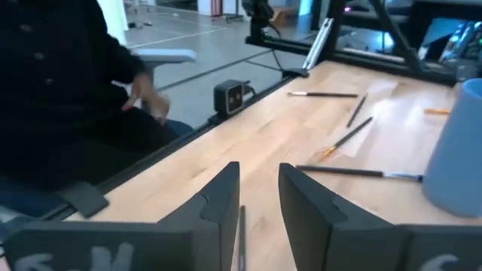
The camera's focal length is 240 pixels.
Moving sideways at a steady speed, the blue cup seen at (x=453, y=179) would exit the picture slowest by heading which way, left or right?
Answer: Left.
If y coordinates were measured upward from the bottom edge of the photo, which of the thin black paintbrush seen at (x=362, y=101) or the blue cup seen at (x=453, y=179) would have the smaller y?
Answer: The blue cup.
